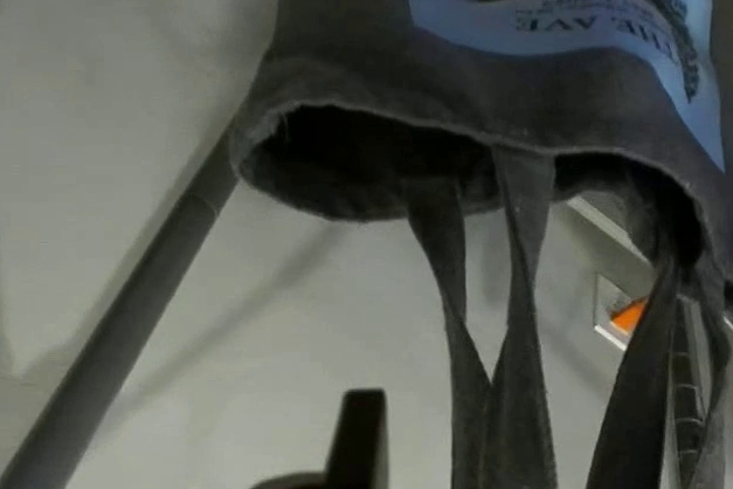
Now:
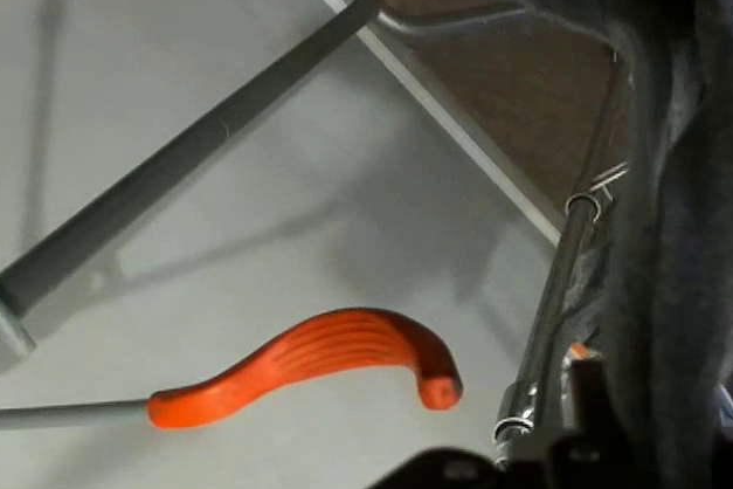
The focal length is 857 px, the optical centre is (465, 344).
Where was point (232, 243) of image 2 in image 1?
[235, 315]
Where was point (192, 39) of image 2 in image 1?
[136, 68]
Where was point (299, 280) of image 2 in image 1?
[319, 336]
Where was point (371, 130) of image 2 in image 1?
hidden
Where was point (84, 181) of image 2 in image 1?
[51, 289]
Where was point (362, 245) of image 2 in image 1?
[377, 271]
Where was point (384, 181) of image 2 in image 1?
hidden
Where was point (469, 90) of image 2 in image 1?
hidden
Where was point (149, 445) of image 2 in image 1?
out of view
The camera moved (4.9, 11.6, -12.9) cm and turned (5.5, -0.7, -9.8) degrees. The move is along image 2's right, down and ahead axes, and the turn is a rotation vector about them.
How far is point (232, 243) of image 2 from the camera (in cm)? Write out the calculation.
In image 1: (235, 315)
Lens distortion: small
Corrected for the turn = (235, 315) rotated by (-5.5, 0.7, 9.8) degrees = (248, 359)
Disparity in y = 359 − 243 = 116 px
Pixels from centre = 359 − 344 = 15 px
Depth = (focal length × move down − pixels from centre × move ahead) ÷ disparity = (857 × 11.6 − 15 × (-12.9)) ÷ 116 = (9941.2 − (-193.5)) ÷ 116 = 10134.7 ÷ 116 = 87.4 cm
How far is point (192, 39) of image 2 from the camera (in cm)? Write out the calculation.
In image 1: (136, 68)
Lens distortion: small
Corrected for the turn = (136, 68) rotated by (-5.5, 0.7, 9.8) degrees = (200, 108)
Disparity in y = 108 − 39 = 69 px
Pixels from centre = 108 − 344 = -236 px
Depth = (focal length × move down − pixels from centre × move ahead) ÷ disparity = (857 × 11.6 − (-236) × (-12.9)) ÷ 69 = (9941.2 − 3044.4) ÷ 69 = 6896.8 ÷ 69 = 100.0 cm
